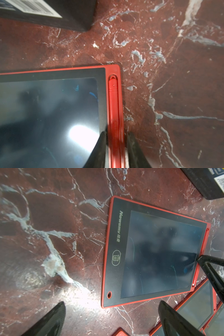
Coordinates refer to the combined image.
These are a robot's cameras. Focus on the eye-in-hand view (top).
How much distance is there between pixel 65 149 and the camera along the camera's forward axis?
0.110m

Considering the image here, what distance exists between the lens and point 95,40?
0.349ft

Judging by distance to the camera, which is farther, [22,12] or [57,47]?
[57,47]

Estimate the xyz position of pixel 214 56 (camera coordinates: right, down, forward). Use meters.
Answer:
(0.094, -0.023, 0.081)

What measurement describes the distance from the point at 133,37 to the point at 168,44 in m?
0.035

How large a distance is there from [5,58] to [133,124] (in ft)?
0.599

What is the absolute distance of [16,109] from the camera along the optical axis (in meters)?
0.125

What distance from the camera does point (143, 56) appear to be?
95 mm

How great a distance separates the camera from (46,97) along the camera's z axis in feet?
0.378

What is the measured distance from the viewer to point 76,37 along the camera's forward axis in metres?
0.111

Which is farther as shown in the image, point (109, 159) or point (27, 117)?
point (27, 117)

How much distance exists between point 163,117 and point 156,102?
15mm

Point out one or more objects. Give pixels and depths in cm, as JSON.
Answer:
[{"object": "stylus", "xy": [114, 101], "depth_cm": 9.7}]

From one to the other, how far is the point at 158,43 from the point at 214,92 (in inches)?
2.58

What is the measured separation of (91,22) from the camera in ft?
0.330

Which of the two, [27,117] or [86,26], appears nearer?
[86,26]

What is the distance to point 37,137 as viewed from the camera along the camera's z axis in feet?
0.386

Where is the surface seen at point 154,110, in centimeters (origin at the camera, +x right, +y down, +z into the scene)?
(4.2, 2.5, 9.2)
